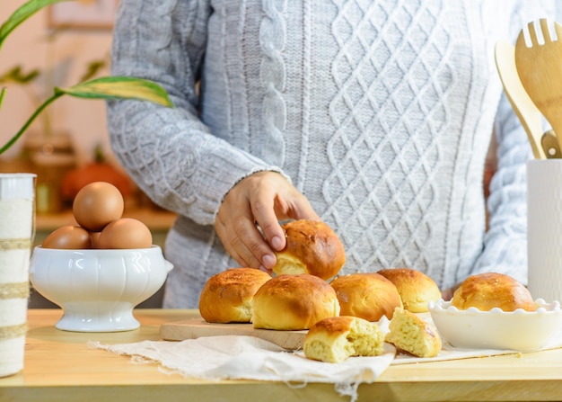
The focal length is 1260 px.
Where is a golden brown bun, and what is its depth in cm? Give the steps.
Location: (294, 302)
Edges: (254, 308), (336, 296)
Span in the image = sqrt((336 - 254)**2 + (308 - 296)**2) = 83 px
Physical span ~ 7.9 cm
Depth = focal length * physical span / span in the image = 1260 * 7.9 / 83 = 119.9 cm
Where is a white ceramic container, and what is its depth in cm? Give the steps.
Location: (98, 285)
Edges: (33, 285), (162, 283)
Span in the image = sqrt((162 - 33)**2 + (285 - 283)**2) = 129 px
Physical span ~ 13.4 cm
Depth = focal length * physical span / span in the image = 1260 * 13.4 / 129 = 130.9 cm
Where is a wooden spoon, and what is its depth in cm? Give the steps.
Location: (519, 96)
Edges: (498, 41), (543, 158)
Span in the image = sqrt((543 - 498)**2 + (158 - 41)**2) = 125 px
Physical span ~ 14.3 cm
Depth = focal length * physical span / span in the image = 1260 * 14.3 / 125 = 144.1 cm
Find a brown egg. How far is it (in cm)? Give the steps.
Location: (126, 235)
Edges: (100, 236), (151, 233)
Span in the image = sqrt((151 - 100)**2 + (236 - 233)**2) = 51 px
Physical span ~ 5.4 cm
Depth = focal length * physical span / span in the image = 1260 * 5.4 / 51 = 133.4 cm
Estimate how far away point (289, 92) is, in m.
1.644
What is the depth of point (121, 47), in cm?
169.9
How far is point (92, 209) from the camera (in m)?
1.327
